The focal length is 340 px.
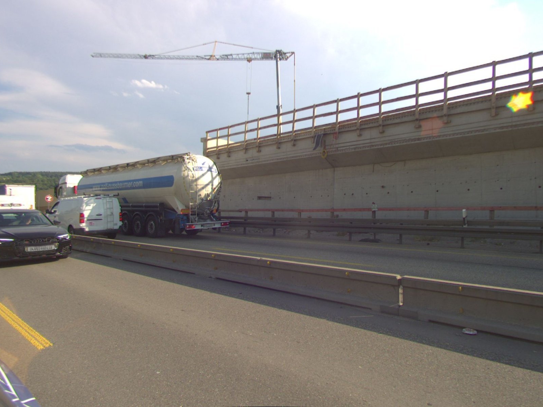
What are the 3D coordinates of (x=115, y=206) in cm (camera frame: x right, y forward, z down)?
(-667, 1446, 10)

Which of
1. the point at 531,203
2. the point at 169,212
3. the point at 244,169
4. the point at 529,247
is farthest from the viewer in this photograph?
the point at 244,169

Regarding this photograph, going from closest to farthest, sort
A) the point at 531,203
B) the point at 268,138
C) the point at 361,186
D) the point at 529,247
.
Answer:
the point at 529,247
the point at 531,203
the point at 361,186
the point at 268,138

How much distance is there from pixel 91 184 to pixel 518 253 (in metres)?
20.9

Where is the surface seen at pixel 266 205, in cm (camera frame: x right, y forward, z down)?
(-29, 2157, 11)

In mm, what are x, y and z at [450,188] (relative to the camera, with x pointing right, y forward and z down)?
(7706, 14610, -641)

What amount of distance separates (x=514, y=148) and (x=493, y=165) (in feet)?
3.04

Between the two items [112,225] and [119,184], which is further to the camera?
[119,184]

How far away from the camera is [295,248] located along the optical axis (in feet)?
38.0

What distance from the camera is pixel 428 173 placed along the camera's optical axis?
15197mm

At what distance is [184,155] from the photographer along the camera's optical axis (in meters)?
14.4

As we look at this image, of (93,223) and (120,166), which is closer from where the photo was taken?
(93,223)

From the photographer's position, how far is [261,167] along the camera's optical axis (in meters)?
20.7

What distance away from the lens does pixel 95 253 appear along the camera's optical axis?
10456 mm

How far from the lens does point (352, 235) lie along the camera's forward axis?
15593mm

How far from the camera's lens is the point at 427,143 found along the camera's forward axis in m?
14.2

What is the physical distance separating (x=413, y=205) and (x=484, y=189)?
285cm

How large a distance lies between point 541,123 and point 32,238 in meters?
16.5

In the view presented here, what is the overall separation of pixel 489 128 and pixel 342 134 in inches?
243

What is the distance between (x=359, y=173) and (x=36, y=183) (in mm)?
34724

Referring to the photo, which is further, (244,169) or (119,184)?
(244,169)

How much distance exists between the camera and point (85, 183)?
21.1 metres

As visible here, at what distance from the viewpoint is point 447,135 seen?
45.0 ft
